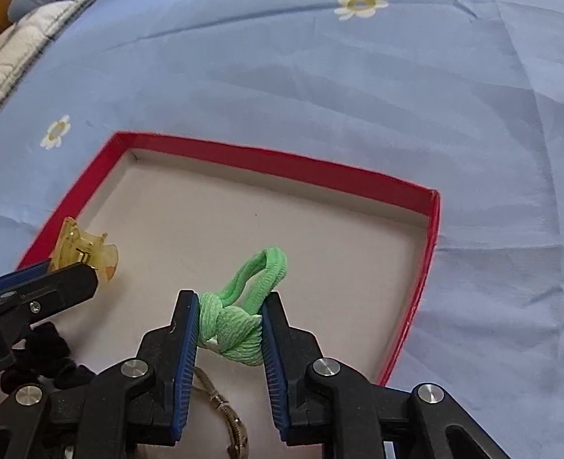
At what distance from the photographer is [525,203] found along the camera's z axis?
0.457ft

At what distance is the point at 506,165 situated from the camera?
151 millimetres

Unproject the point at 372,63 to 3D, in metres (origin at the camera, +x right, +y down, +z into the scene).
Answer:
(0.064, -0.108, 0.209)

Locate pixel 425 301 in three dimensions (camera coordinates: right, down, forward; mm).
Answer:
(61, 30, 137)

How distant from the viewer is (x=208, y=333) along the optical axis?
0.117 metres

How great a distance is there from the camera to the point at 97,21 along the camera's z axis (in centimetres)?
44.3

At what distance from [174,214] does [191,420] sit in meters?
0.115

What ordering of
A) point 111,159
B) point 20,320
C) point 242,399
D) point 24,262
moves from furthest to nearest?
point 111,159
point 24,262
point 242,399
point 20,320

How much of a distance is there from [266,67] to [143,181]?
12.2 cm

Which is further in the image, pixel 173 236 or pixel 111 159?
pixel 111 159

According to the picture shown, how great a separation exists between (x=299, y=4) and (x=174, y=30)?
0.466 ft

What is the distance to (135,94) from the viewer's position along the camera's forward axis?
278mm

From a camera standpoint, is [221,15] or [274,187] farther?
[221,15]

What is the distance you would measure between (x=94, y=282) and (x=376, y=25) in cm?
25.6

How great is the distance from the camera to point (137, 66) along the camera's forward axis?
30.5 centimetres

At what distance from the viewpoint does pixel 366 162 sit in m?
0.177

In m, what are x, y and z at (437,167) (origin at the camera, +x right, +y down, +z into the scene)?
(0.079, -0.029, 0.163)

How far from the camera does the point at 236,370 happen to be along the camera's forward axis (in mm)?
143

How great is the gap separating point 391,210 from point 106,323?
15.9 cm

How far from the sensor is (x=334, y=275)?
0.154 metres

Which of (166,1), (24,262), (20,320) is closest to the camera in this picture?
(20,320)

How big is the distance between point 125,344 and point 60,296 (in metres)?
0.046

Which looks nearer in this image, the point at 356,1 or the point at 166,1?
the point at 356,1
